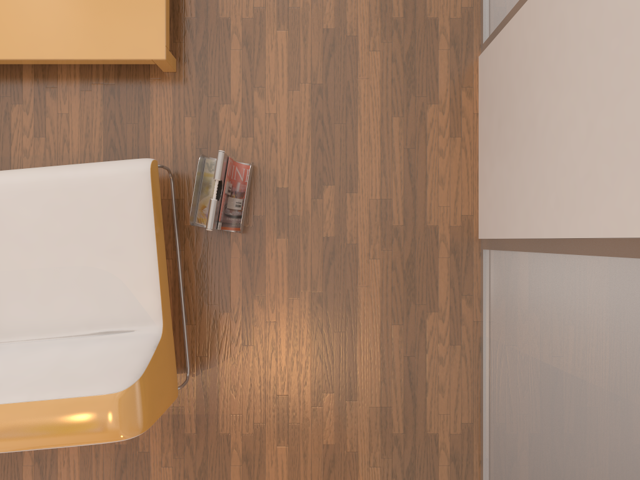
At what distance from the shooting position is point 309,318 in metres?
2.13

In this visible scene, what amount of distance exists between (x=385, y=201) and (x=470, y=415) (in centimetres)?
89

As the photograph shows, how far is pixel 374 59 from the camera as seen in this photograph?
2.13 m

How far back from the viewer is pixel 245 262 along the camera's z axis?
6.99ft

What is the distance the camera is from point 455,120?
2131 millimetres

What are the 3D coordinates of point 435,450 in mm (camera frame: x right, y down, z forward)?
(446, 811, 2132)

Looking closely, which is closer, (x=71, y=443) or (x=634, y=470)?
(x=634, y=470)

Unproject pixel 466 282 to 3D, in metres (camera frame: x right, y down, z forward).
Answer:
(0.56, 0.16, 2.13)

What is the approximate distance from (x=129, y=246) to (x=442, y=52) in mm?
1360

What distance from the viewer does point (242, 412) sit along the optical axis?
6.99 ft

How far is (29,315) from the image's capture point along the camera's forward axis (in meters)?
1.77

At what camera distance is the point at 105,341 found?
68.3 inches

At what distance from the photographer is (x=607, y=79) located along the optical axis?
118 cm

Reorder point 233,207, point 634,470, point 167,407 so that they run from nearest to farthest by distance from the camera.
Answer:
point 634,470 → point 167,407 → point 233,207

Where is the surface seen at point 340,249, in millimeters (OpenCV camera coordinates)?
(78, 35, 2131)

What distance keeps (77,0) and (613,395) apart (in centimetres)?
207

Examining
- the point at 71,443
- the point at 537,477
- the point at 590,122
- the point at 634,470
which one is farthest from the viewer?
the point at 537,477

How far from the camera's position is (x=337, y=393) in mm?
2132

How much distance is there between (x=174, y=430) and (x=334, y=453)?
62 cm

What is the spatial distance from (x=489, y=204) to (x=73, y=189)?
1.42 m

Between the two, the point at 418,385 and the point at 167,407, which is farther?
the point at 418,385

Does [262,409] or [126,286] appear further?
[262,409]

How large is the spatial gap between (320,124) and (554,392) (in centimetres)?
124
